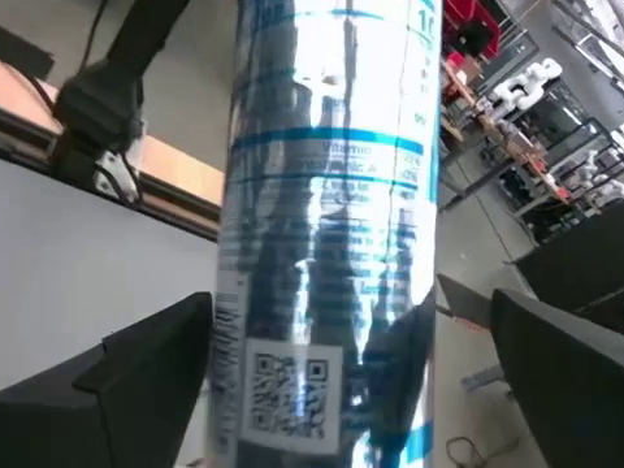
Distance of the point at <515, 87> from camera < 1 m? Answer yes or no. no
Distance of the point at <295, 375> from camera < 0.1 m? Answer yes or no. yes
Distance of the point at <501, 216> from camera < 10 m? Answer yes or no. yes
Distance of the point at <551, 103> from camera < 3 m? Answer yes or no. no
